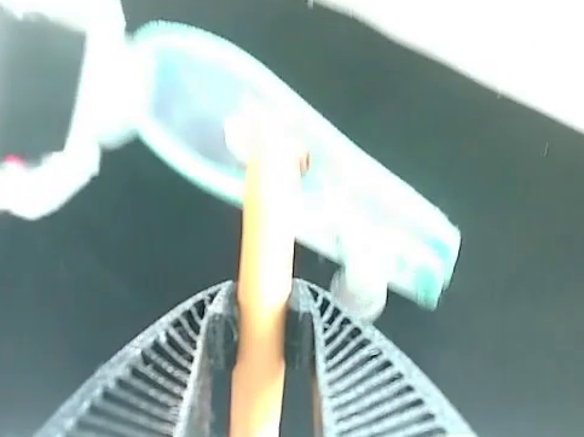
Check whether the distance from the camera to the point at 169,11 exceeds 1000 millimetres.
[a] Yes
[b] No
b
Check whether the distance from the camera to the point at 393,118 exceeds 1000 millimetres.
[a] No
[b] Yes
a
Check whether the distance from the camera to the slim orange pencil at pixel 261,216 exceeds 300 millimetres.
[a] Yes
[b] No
b
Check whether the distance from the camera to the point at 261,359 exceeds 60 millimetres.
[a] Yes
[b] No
a
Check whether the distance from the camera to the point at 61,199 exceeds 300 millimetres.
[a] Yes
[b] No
a
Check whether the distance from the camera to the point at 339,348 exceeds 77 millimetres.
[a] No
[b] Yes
b
